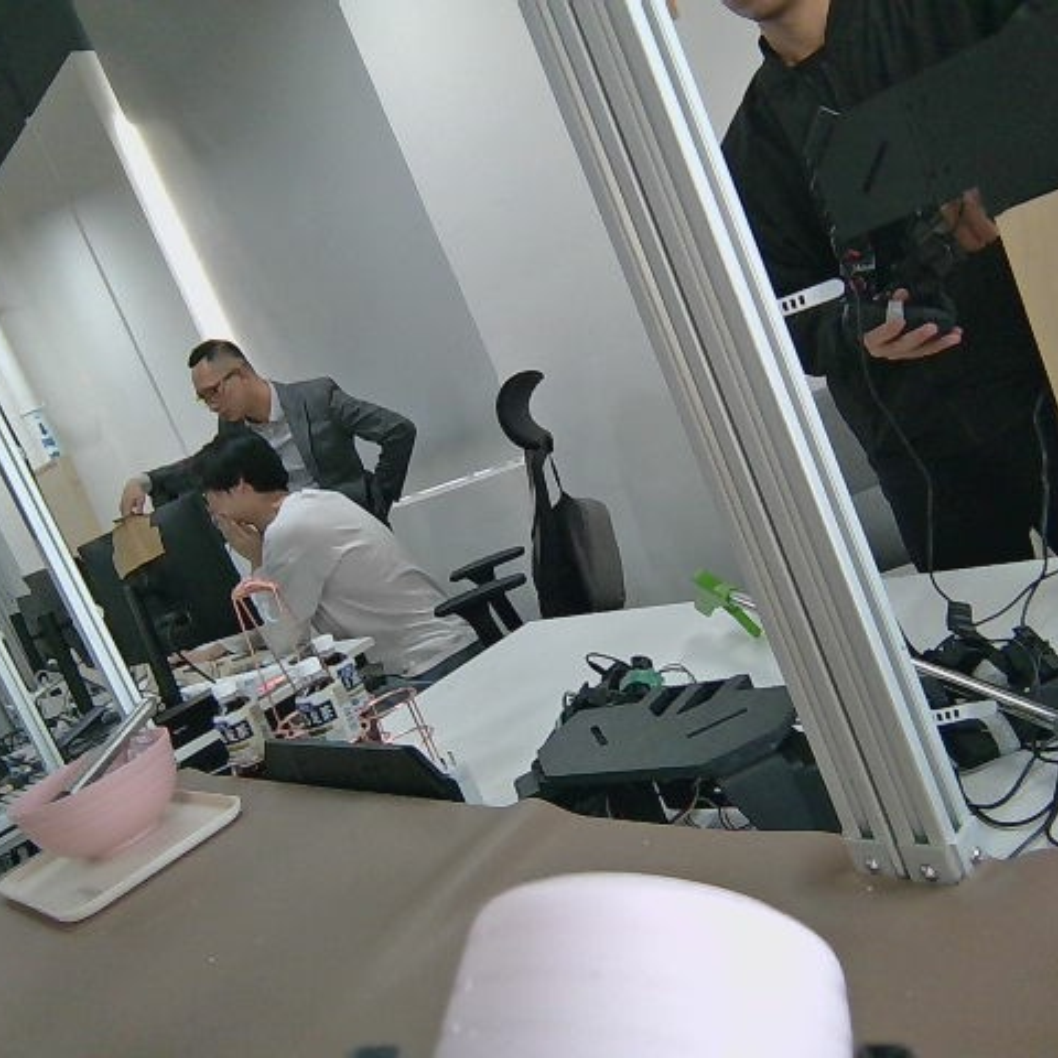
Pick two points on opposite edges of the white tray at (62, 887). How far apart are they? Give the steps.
Real size ≈ 26.5 cm
Opposite edges: (23, 903), (238, 806)
Size in pixels = √((238 - 23)² + (903 - 806)²) = 236 px
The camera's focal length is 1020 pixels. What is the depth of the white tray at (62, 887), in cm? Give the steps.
Distance = focal length · real size / size in pixels = 1020 · 26.5 / 236 = 114.5 cm
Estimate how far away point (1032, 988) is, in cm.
44.7
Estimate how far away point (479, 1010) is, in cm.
14.2
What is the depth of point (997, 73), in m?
0.925
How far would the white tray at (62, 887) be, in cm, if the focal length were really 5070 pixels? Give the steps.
Distance = focal length · real size / size in pixels = 5070 · 26.5 / 236 = 569.3 cm
